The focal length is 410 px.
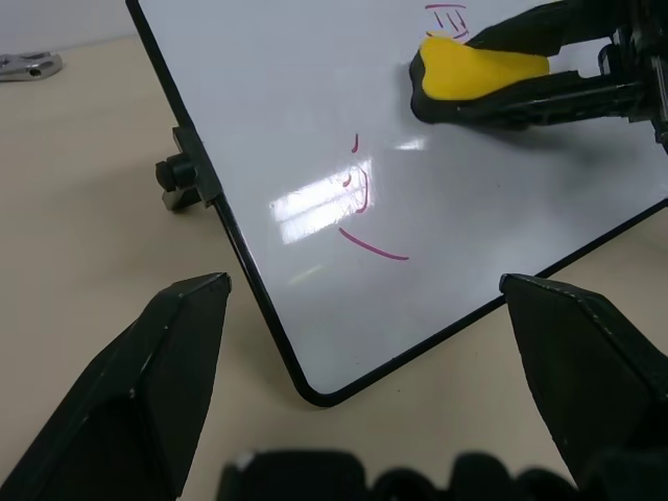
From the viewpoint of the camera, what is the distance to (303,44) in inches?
7.41

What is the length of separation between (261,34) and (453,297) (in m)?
0.147

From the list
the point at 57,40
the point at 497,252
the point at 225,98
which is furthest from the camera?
the point at 57,40

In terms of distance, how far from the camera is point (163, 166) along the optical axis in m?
0.148

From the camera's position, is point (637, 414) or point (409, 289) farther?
point (409, 289)

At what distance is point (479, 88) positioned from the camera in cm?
19.3

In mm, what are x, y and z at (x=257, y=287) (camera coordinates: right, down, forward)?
(-30, 14, 163)

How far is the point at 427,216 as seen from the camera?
0.194 m

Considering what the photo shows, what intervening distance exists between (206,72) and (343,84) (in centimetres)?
6.2

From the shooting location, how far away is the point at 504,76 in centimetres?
19.6

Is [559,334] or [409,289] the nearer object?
[559,334]

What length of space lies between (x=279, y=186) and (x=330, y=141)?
33 millimetres

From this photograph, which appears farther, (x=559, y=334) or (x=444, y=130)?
(x=444, y=130)

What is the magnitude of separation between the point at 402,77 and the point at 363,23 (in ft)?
0.108

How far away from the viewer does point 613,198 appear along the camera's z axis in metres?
0.241

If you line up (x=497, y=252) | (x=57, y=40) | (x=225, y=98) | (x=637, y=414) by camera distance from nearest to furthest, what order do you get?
1. (x=637, y=414)
2. (x=225, y=98)
3. (x=497, y=252)
4. (x=57, y=40)

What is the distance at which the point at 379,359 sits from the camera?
0.173 meters

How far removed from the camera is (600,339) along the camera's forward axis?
68 millimetres

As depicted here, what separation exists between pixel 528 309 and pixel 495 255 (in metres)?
0.116

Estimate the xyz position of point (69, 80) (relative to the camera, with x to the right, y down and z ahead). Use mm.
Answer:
(-225, -146, 346)

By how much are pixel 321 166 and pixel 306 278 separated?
50mm

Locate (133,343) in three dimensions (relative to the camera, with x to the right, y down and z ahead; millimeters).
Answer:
(-32, 15, 66)

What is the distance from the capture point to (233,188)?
16.6cm
